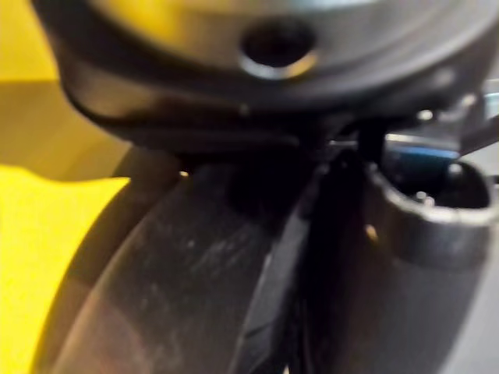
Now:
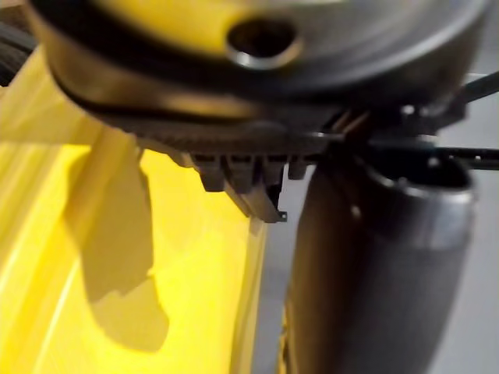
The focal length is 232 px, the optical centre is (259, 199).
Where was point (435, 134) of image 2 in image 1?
on the gripper
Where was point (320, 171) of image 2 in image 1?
on the gripper
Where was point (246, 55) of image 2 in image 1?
moved
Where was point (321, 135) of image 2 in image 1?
on the gripper
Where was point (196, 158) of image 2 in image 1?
on the gripper
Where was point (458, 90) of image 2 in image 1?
on the gripper
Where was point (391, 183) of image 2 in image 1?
on the gripper
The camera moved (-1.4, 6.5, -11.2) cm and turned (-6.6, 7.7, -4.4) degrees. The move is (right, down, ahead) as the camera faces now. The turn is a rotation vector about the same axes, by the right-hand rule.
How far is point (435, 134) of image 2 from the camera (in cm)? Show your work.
Same point in image 1: it moves with the camera, so can't triangulate
Depth ≈ 5.5 cm
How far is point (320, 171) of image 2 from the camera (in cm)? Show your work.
Same point in image 1: it moves with the camera, so can't triangulate
Depth ≈ 6.6 cm
